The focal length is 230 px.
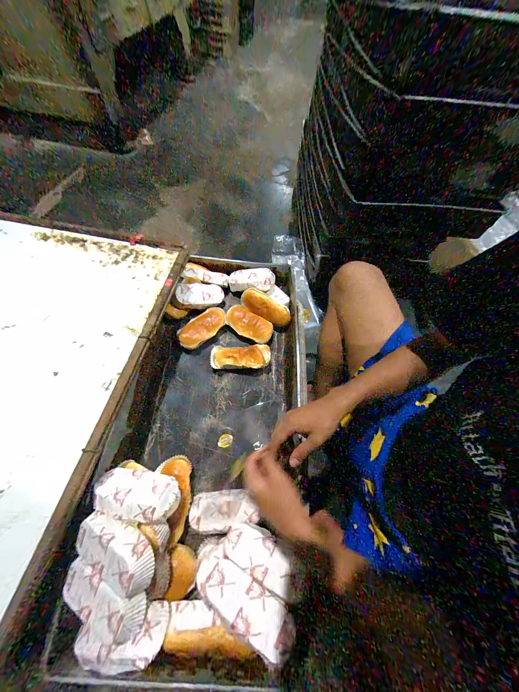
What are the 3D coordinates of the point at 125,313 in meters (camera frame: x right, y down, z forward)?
(-0.291, -0.071, 0.491)

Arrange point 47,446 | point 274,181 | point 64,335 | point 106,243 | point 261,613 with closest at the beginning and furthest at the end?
point 261,613, point 47,446, point 64,335, point 106,243, point 274,181

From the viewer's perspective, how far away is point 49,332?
0.47m

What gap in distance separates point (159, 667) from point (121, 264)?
28.65 inches

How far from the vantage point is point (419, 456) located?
1.270 ft

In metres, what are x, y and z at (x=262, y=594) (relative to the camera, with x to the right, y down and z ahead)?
(0.005, 0.365, 0.332)

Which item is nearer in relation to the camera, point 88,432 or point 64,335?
point 88,432

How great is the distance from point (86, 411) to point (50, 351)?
15.6 centimetres

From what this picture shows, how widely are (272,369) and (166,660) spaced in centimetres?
51.2

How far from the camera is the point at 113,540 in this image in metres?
0.33

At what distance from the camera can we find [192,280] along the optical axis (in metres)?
0.66

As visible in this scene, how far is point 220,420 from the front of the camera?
54.6cm

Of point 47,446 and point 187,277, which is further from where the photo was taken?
point 187,277

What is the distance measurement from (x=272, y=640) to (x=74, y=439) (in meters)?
0.41

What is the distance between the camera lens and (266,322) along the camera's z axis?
62.1cm

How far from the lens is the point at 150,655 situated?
0.985ft

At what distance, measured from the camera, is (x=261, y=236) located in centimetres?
90.0

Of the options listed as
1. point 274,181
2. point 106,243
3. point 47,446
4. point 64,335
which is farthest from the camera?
point 274,181

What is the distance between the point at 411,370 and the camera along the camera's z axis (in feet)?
1.32

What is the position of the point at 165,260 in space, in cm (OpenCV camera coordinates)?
(-23.4, -21.4, 56.3)

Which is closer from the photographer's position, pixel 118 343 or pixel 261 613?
pixel 261 613

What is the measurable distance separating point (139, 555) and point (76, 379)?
30.7cm

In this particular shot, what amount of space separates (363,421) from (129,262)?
63.7 cm
